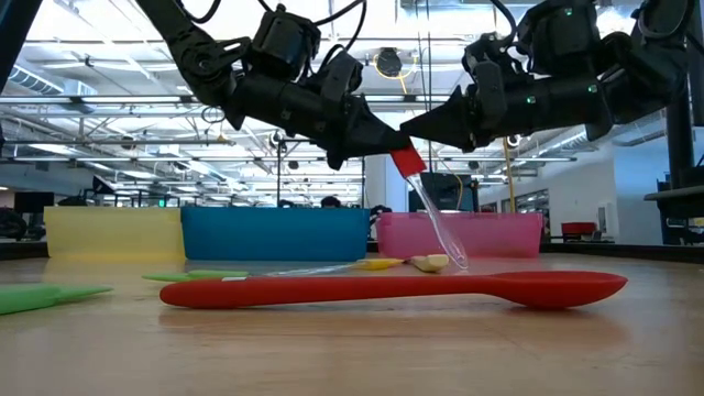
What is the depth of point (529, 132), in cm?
40.0
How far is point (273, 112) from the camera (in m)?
0.412
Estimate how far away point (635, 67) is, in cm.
34.9
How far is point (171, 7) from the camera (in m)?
0.414
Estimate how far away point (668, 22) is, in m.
0.372
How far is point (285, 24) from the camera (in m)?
0.423
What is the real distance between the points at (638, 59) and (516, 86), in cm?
10.8
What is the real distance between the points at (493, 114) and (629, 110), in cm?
16.9
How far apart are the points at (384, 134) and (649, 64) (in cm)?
26.2
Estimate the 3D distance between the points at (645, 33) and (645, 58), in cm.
5.6
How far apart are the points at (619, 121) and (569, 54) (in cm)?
9.6
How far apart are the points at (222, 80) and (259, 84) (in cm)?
4.0
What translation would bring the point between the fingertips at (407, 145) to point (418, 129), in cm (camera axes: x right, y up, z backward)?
1.1, 1.7, 1.0
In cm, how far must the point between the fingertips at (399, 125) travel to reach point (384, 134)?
2.8
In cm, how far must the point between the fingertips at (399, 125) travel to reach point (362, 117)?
4.7
